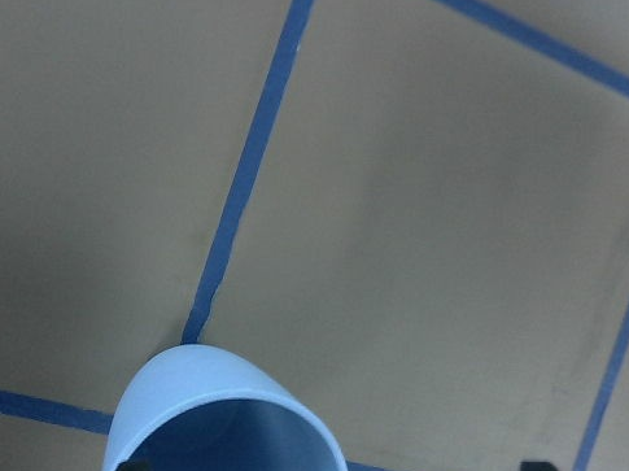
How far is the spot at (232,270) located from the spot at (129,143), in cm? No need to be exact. approximately 8 centimeters
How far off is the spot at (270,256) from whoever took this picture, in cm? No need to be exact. approximately 32 centimeters
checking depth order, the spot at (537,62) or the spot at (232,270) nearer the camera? the spot at (232,270)
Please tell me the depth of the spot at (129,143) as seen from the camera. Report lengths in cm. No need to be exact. approximately 30 centimeters
